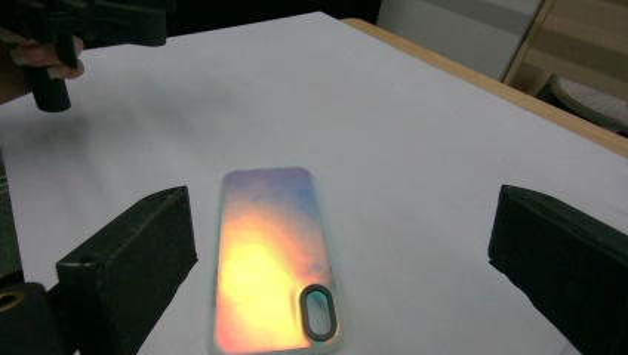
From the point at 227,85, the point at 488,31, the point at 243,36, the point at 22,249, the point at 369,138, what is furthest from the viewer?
the point at 488,31

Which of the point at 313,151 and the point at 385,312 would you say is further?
the point at 313,151

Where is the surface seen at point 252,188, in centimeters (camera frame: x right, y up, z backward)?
(-5.0, -0.9, -26.8)

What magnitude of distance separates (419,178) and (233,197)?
167mm

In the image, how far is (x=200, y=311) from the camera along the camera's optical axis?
0.191m

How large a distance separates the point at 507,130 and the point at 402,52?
21.9 cm

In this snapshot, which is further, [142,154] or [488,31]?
[488,31]

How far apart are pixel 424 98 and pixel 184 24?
112.0 cm

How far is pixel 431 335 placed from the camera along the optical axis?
19.2 cm

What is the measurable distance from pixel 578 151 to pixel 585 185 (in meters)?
0.061

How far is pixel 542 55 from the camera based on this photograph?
1.242 m

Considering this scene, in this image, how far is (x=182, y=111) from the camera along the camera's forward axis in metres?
0.340

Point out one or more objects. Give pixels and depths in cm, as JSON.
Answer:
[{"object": "case", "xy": [270, 259], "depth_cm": 22.0}]

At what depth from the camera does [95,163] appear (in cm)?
27.3

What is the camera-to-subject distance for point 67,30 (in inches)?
8.06

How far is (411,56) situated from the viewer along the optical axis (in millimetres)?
497

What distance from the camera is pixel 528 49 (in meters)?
1.269

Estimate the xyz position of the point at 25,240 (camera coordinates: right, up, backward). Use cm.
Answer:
(-19.4, -4.2, -21.5)
